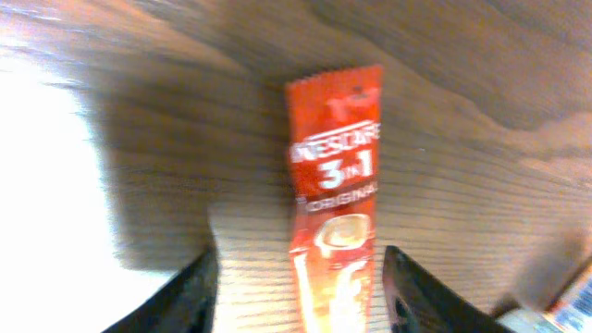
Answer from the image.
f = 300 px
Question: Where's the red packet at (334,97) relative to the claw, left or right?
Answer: right

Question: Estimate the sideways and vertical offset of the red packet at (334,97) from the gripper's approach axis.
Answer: 11 mm to the right, then 55 mm up

